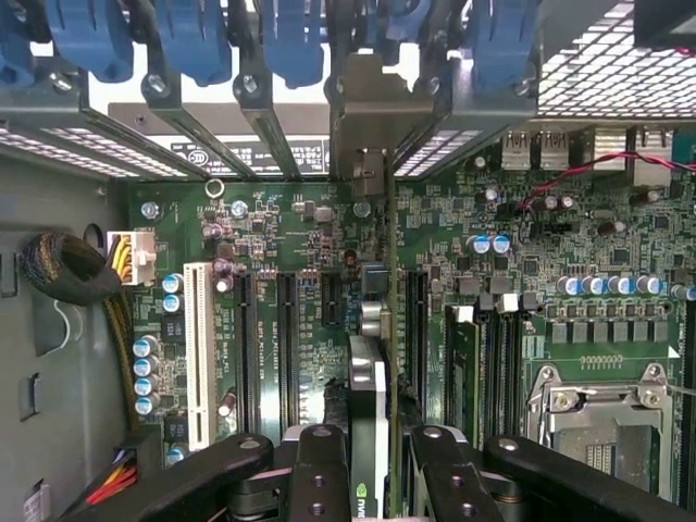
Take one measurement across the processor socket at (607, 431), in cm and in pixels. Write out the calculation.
Physical span ≈ 7.7 cm
Endpoints: (526, 431), (672, 431)
Span in the image = 672 − 526 = 146 px
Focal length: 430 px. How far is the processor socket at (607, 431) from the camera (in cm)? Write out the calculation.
Distance = focal length × physical span ÷ span in the image = 430 × 7.7 ÷ 146 = 22.7 cm
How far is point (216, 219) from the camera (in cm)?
20.3
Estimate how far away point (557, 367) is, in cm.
21.3
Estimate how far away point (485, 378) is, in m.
0.21
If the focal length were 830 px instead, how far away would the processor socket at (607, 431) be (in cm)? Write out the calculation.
Distance = focal length × physical span ÷ span in the image = 830 × 7.7 ÷ 146 = 43.8 cm
